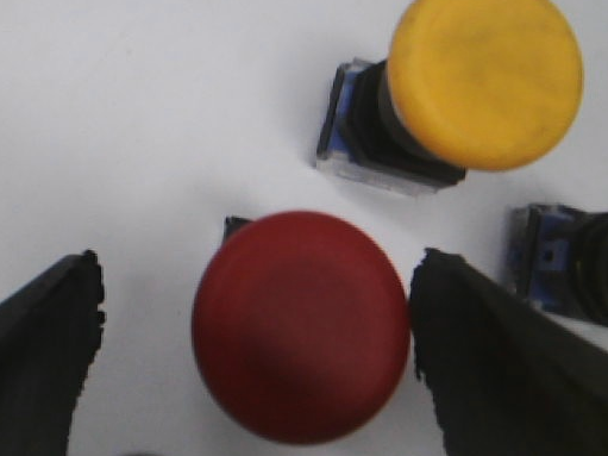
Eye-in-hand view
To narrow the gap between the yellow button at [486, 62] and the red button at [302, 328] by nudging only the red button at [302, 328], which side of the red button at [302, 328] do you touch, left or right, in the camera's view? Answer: left
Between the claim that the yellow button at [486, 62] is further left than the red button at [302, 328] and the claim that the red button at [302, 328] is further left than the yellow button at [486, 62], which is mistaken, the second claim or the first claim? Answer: the first claim
